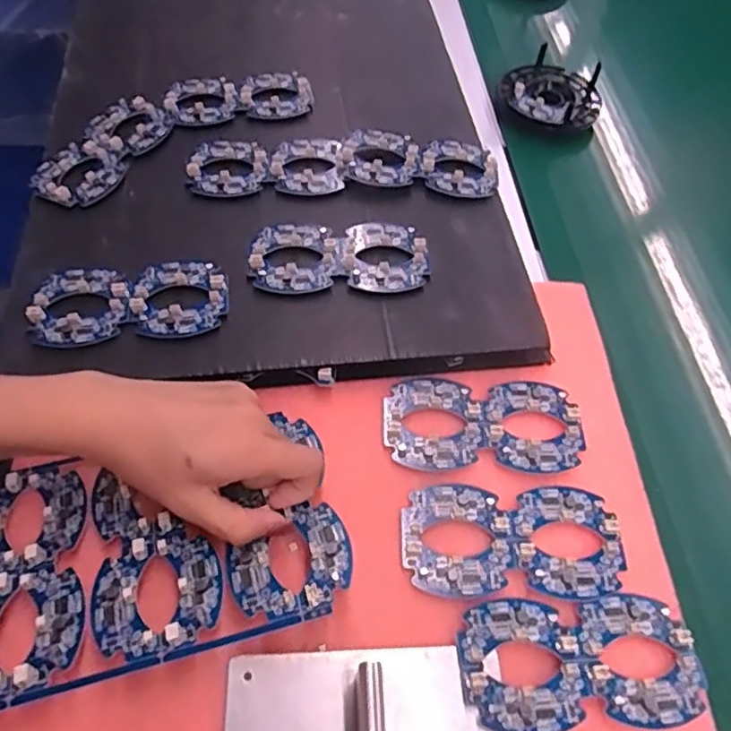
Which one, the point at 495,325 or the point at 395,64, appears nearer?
the point at 495,325

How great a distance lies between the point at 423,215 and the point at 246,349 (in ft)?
0.59

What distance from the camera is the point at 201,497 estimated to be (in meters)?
0.33

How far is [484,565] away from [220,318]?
22.9 cm

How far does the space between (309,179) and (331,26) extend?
0.791ft

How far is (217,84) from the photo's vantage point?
0.56m

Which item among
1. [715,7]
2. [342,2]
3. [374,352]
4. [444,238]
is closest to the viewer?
[374,352]

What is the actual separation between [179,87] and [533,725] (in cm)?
55.0

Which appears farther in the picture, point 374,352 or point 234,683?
point 374,352

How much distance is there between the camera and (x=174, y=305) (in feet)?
1.38

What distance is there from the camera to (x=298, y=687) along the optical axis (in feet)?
1.05

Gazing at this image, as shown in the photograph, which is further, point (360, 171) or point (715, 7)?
point (715, 7)

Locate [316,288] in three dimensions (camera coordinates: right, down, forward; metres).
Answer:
(-0.034, -0.054, 0.444)

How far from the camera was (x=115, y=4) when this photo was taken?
66.0 centimetres

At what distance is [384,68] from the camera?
60.3 cm

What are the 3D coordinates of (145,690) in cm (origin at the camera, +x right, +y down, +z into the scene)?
(-11.5, 17.0, 33.2)

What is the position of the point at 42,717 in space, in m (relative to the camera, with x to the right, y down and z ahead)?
(-0.164, 0.179, 0.322)

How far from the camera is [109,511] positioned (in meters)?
0.37

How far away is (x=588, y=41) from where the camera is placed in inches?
55.67

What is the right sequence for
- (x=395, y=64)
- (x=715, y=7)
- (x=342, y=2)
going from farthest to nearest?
1. (x=715, y=7)
2. (x=342, y=2)
3. (x=395, y=64)

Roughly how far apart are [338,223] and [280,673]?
1.022 feet

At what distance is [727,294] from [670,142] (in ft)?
1.27

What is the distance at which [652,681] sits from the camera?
0.33m
